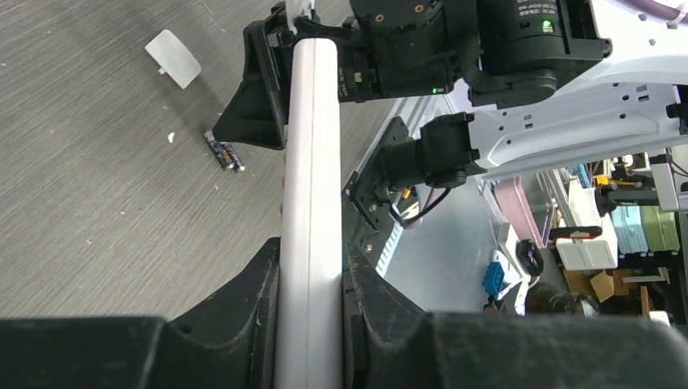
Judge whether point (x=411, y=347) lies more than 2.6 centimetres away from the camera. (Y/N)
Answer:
Y.
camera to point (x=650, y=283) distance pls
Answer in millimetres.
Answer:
3956 millimetres.
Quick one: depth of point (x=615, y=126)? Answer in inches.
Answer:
17.9 inches.
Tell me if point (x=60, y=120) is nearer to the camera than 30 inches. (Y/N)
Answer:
Y.
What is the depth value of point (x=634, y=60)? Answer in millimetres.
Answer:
306 millimetres.
